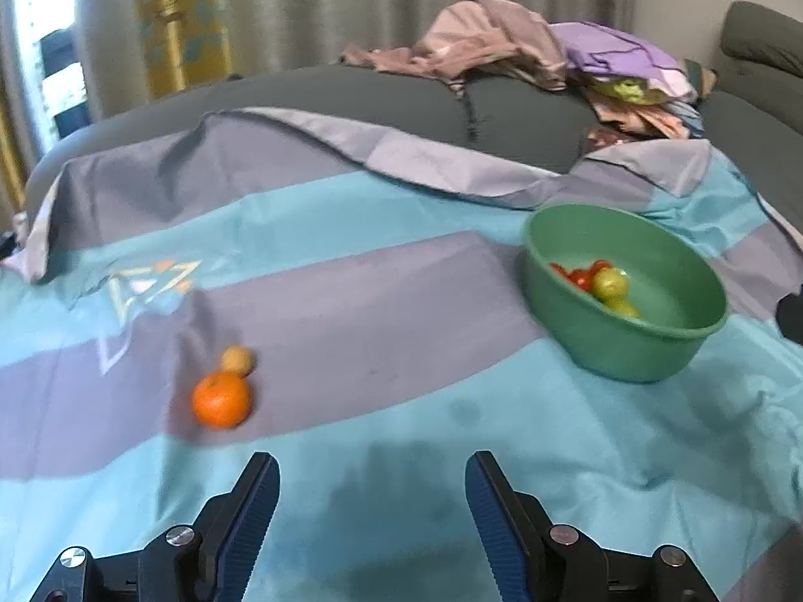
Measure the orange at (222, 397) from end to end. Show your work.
Actual size ~ 4.0 cm
Edges: (222, 371), (222, 429)
Size in the image = 429 - 371 = 58 px
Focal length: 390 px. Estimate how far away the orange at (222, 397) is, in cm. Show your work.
Depth = focal length * actual size / size in the image = 390 * 4.0 / 58 = 26.9 cm
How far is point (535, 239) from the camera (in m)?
0.337
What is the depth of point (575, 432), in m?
0.226
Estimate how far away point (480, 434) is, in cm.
25.4
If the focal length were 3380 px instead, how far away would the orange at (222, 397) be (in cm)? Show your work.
Depth = focal length * actual size / size in the image = 3380 * 4.0 / 58 = 233.1 cm
